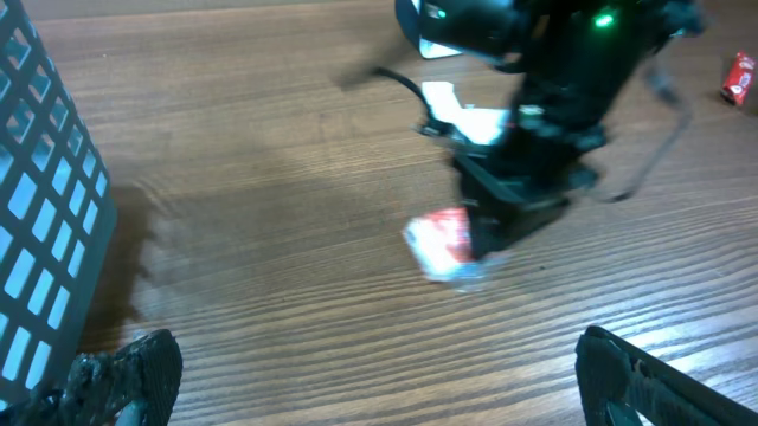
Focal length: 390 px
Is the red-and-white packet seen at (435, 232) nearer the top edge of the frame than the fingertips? yes
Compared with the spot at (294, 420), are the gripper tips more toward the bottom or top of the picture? top
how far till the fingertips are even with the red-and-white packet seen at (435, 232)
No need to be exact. 24 cm
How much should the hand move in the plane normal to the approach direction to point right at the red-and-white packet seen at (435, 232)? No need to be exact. right by 5 cm, then down by 10 cm
